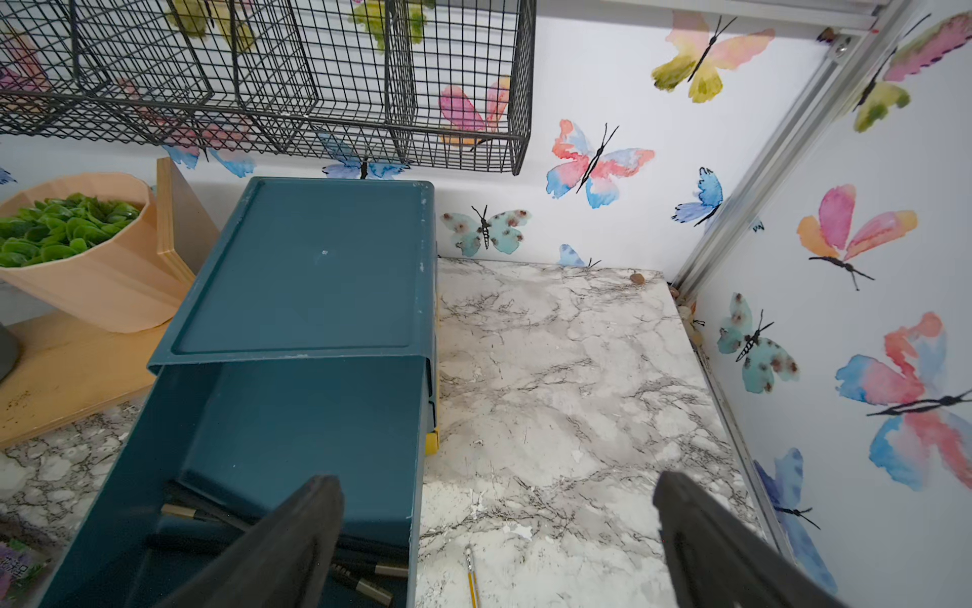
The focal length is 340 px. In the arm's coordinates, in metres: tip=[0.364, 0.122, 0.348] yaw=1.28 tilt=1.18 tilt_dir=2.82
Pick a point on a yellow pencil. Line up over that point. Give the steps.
Yellow pencil: at (474, 587)
Where the gripper would land: (463, 587)
Offset right in the picture ≈ 0.010 m
Offset up in the picture ≈ 0.000 m
Picture right, in the arm's axes = (cos(yaw), sin(yaw)) = (cos(1.28), sin(1.28)) = (0.287, 0.958)
Picture up, in the arm's axes = (-sin(yaw), cos(yaw)) = (-0.958, 0.287)
Move = offset right * picture right + offset up * picture up = 0.010 * (0.287, 0.958) + 0.000 * (-0.958, 0.287) = (0.003, 0.010) m
Target = tip + move = (0.364, 0.122) + (0.003, 0.010) = (0.367, 0.132) m
Distance to move = sqrt(0.003^2 + 0.010^2) = 0.010 m
Lined up to begin with (within 0.02 m)? 0.010 < 0.02, so yes
